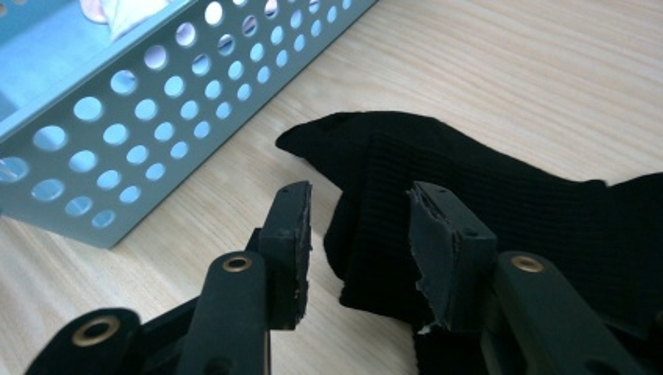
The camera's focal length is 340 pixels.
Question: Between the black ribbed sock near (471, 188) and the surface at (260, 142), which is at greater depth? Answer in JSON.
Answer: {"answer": "surface at (260, 142)"}

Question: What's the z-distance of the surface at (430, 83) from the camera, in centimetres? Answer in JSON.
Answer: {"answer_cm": 20.4}

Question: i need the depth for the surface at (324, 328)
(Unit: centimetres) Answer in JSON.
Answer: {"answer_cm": 14.5}

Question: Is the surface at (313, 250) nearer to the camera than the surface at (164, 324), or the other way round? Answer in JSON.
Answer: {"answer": "surface at (164, 324)"}

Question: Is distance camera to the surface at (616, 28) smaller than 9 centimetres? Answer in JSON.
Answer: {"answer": false}

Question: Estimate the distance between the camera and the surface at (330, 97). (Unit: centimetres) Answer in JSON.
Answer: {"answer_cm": 20.3}

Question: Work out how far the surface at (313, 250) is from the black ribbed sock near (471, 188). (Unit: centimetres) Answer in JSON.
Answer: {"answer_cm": 7.9}

